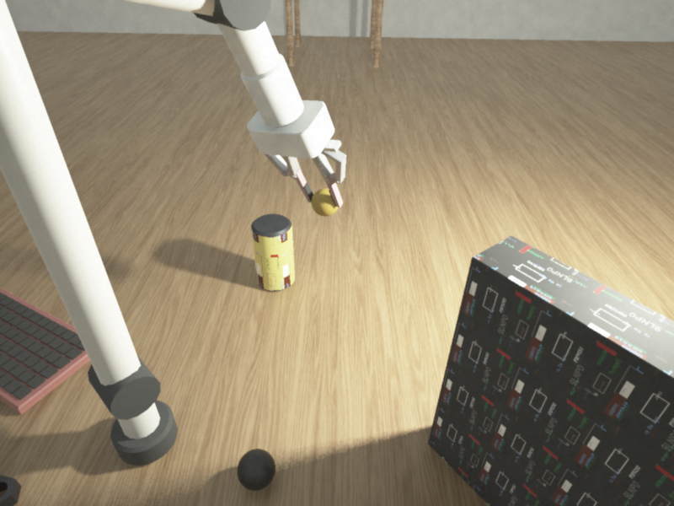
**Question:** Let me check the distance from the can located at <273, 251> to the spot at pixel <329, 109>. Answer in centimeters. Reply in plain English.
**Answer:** About 96.2 cm apart.

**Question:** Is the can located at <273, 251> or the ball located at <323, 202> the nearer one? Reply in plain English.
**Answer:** That's the ball.

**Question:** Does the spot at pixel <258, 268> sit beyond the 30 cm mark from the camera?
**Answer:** Yep

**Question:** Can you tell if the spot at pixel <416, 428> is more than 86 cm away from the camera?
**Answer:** Nope

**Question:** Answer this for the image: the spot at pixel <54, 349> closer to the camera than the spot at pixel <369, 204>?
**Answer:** Yep

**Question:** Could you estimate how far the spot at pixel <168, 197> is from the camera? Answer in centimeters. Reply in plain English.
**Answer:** Its depth is about 104.5 cm.

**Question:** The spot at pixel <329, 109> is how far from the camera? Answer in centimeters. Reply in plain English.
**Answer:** Close to 155.3 cm.

